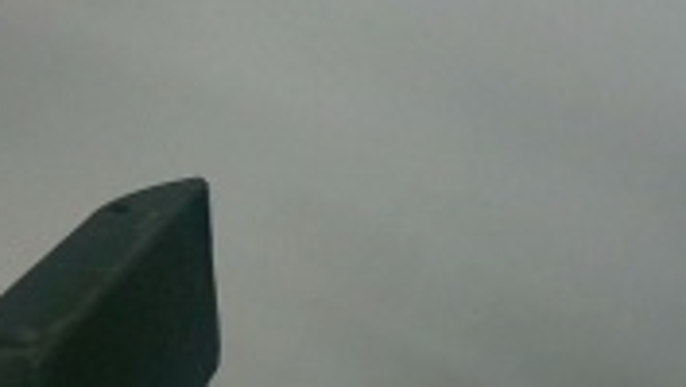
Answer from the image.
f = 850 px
Please identify which of the spot at (133, 90) and the spot at (381, 168) is nearest the camera.
spot at (381, 168)

depth of the spot at (242, 230)
(in centimetres)
16.6

The spot at (505, 17) is how far from the camera, in centimetres?
17.2

Could you check if the spot at (67, 354) is closer to the camera than 5.4 cm? Write 1 for yes and 0 for no.
0

I need the actual distance from the spot at (505, 17) to the spot at (87, 195), not the on-screen one. (in centimetres)
9.3

